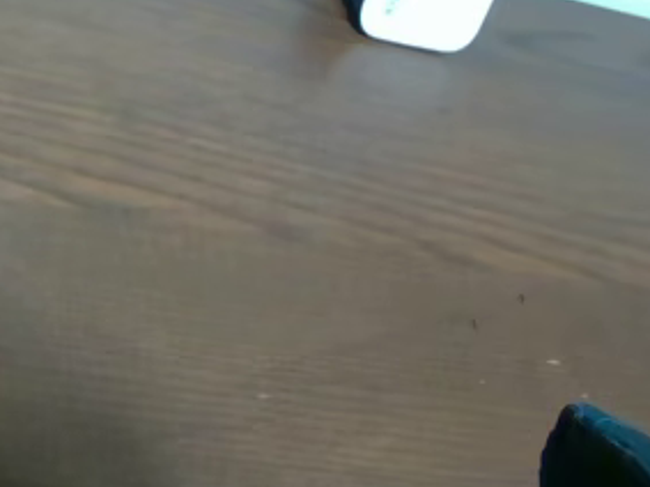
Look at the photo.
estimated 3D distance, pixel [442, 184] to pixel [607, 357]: 11.6 cm.
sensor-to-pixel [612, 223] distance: 46.2 cm.
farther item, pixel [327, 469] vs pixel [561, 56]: Pixel [561, 56].
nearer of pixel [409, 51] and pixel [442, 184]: Pixel [442, 184].
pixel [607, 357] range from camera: 37.9 cm.
